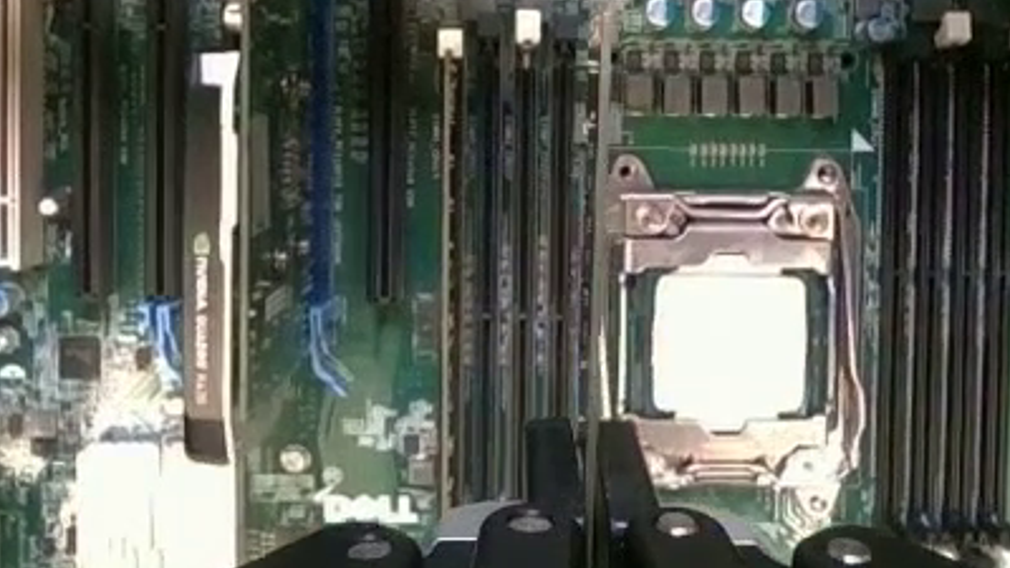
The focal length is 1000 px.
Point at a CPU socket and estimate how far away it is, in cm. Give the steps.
Position in the image: (736, 316)
Edges: (736, 193), (736, 485)
Apparent span = 485 - 193 = 292 px
True span: about 8.2 cm
Depth = focal length * true span / apparent span = 1000 * 8.2 / 292 = 28.1 cm
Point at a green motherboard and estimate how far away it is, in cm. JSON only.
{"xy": [369, 76], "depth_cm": 27.8}
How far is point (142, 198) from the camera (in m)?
0.278
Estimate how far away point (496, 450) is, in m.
0.278
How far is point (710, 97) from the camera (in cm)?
27.4
